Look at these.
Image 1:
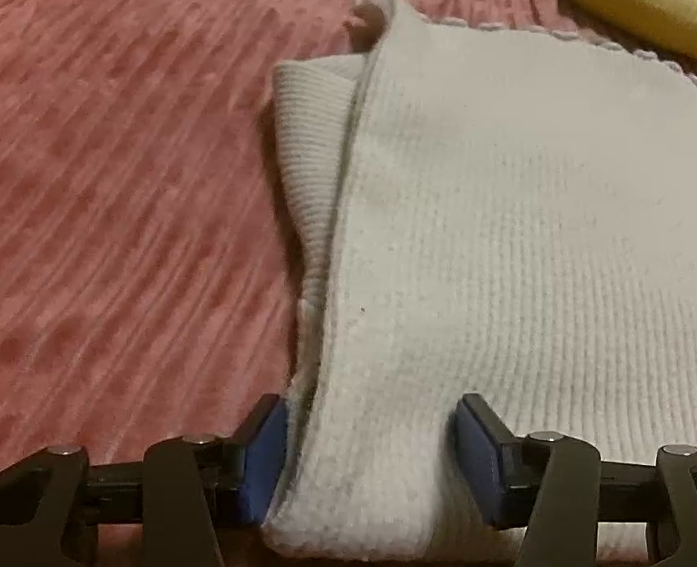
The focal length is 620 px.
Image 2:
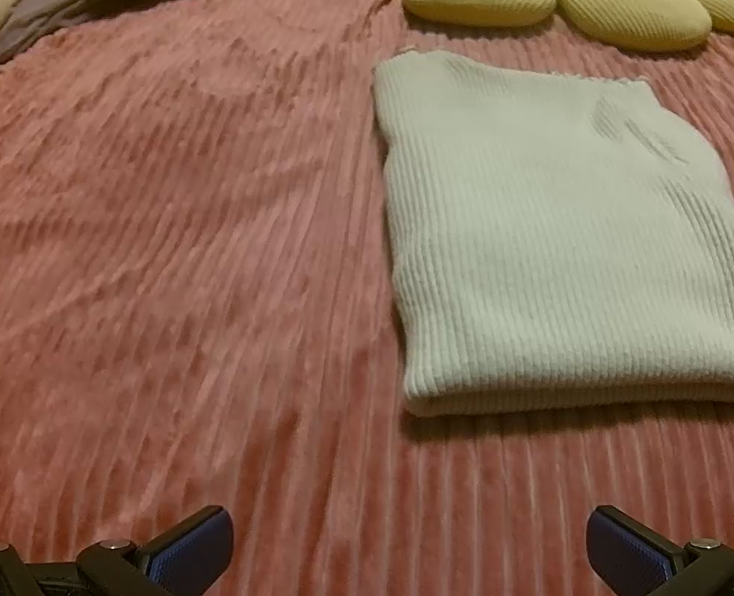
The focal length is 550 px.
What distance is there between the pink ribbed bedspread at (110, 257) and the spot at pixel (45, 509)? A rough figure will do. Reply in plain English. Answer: From the pink ribbed bedspread at (110, 257) to the spot at pixel (45, 509) it is 178 mm.
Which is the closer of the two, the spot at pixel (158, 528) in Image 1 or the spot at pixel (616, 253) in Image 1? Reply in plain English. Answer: Comparing the spot at pixel (158, 528) in Image 1 and the spot at pixel (616, 253) in Image 1, the smaller distance from the camera belongs to the spot at pixel (158, 528) in Image 1.
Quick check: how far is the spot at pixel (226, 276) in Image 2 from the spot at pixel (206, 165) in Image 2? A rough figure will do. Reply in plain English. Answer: The real-world distance between the spot at pixel (226, 276) in Image 2 and the spot at pixel (206, 165) in Image 2 is approximately 131 mm.
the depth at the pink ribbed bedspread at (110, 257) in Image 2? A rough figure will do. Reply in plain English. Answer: The camera is separated from the pink ribbed bedspread at (110, 257) in Image 2 by 352 mm.
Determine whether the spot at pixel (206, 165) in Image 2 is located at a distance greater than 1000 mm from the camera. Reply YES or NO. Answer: NO
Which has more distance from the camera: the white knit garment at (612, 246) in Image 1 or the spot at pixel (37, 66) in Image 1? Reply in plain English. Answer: Comparing the spot at pixel (37, 66) in Image 1 with the white knit garment at (612, 246) in Image 1, the object at greater depth is the spot at pixel (37, 66) in Image 1.
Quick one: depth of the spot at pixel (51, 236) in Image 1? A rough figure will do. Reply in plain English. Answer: The scene depth at the spot at pixel (51, 236) in Image 1 is 194 mm.
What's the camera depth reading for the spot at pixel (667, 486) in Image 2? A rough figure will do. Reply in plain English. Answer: The z-distance from the camera to the spot at pixel (667, 486) in Image 2 is 209 mm.
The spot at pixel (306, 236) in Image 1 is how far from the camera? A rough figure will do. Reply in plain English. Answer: Looking through the camera, the spot at pixel (306, 236) in Image 1 is about 192 mm away.
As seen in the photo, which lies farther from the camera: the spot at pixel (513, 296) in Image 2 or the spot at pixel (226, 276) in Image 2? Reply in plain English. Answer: Depth comparison of the spot at pixel (513, 296) in Image 2 and the spot at pixel (226, 276) in Image 2: the farther is the spot at pixel (226, 276) in Image 2.
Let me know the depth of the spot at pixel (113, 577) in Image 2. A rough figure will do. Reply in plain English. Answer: Looking through the camera, the spot at pixel (113, 577) in Image 2 is about 78 mm away.
